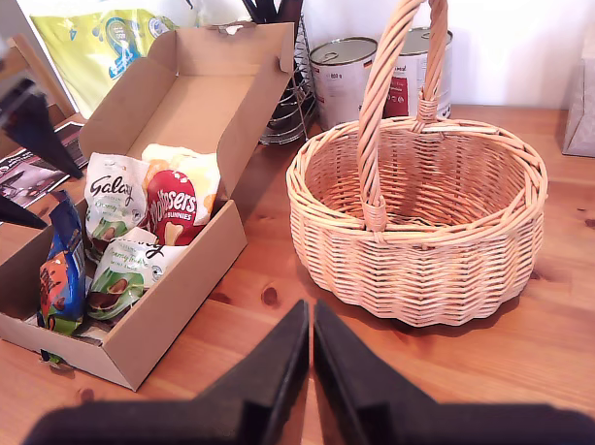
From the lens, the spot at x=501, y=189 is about 38 cm away.
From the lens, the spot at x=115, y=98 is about 57 cm away.
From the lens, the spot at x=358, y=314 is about 41 cm away.
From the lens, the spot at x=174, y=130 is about 59 cm away.
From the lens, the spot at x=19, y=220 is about 40 cm away.
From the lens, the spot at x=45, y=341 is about 40 cm away.
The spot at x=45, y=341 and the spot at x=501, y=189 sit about 42 cm from each other.
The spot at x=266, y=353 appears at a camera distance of 10 cm.
